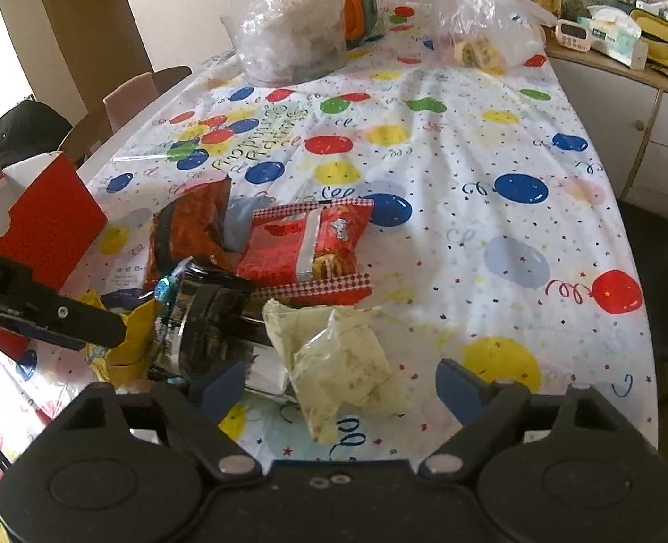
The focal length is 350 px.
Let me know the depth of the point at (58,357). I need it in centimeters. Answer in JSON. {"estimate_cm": 22.5}
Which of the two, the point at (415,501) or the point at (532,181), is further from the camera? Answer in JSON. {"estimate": "point at (532,181)"}
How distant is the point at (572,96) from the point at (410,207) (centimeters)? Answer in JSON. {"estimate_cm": 53.3}
